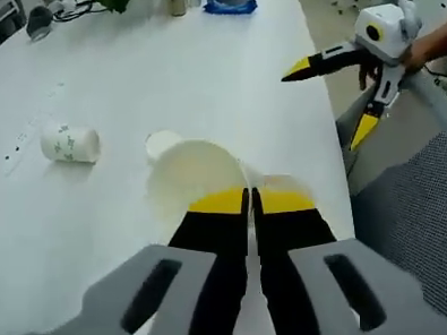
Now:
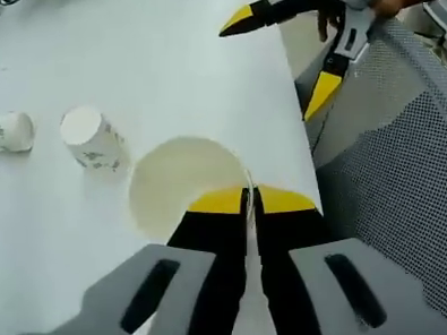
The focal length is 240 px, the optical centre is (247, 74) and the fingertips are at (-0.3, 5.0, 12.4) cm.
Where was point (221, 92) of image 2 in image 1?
[273, 126]
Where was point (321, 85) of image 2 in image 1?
[363, 125]
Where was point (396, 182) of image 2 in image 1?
[416, 206]
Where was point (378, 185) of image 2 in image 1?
[402, 209]
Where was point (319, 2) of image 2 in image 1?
[361, 58]
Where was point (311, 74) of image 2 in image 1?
[351, 115]
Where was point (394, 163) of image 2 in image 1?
[415, 191]
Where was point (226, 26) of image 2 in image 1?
[288, 74]
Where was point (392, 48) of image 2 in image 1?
[417, 96]
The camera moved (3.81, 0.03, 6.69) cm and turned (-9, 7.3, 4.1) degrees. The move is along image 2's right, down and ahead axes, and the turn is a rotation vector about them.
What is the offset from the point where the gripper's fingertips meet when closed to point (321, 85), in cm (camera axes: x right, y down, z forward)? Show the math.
Same point in image 1: (363, 125)
Lens distortion: too large to triangulate
Depth by eye ≈ 21.0 cm
Right of the camera ≈ 6.8 cm
Down from the camera ≈ 1.0 cm
From the fingertips = (right, down, depth) - fingertips = (6.8, 1.0, 21.0) - (-0.3, 5.0, 12.4) = (7.1, -4.0, 8.6) cm
Between the fingers? no
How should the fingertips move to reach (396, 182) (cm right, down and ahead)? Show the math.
Same point in image 1: (416, 206)
Lens distortion: too large to triangulate
Depth by eye ≈ 21.2 cm
Right of the camera ≈ 16.9 cm
Down from the camera ≈ 12.3 cm
From the fingertips = (right, down, depth) - fingertips = (16.9, 12.3, 21.2) - (-0.3, 5.0, 12.4) = (17.2, 7.3, 8.8) cm
Between the fingers? no
